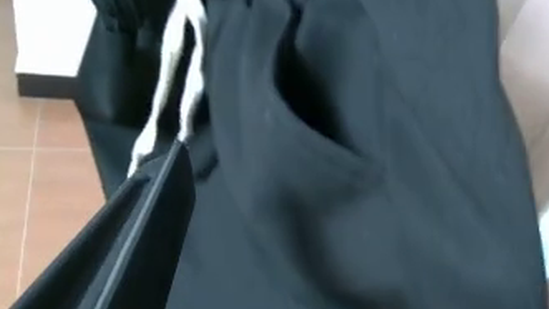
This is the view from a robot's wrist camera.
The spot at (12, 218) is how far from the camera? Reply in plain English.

The spot at (12, 218) sits about 1.42 metres away.

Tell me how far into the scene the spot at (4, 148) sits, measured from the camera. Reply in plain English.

Close to 1.59 metres.

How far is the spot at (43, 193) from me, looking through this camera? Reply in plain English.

Roughly 1.50 metres.

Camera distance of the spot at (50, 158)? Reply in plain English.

Close to 1.60 metres.

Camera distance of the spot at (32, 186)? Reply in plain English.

Roughly 1.51 metres.

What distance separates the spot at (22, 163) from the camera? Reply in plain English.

It's roughly 1.56 metres from the lens.

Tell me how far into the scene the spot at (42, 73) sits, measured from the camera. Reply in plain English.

Roughly 1.73 metres from the viewpoint.

